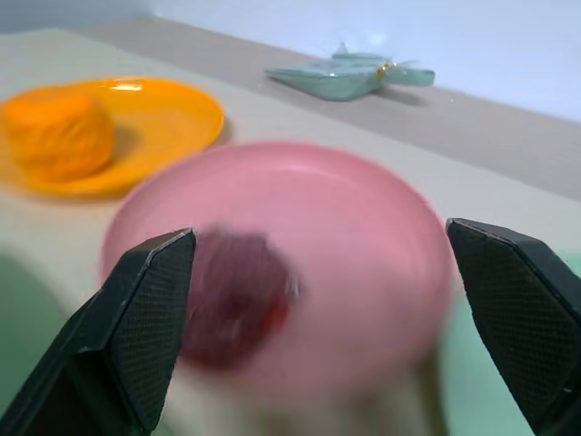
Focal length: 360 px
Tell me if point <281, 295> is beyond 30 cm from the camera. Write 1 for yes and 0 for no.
0
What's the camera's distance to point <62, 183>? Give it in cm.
Looks like 26.0 cm.
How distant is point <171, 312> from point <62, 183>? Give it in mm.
Around 232 mm, point to point.
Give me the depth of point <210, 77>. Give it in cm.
Roughly 46.9 cm from the viewpoint.
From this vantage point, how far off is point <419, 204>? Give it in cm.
About 23.6 cm from the camera.
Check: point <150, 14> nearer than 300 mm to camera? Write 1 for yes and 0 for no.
0
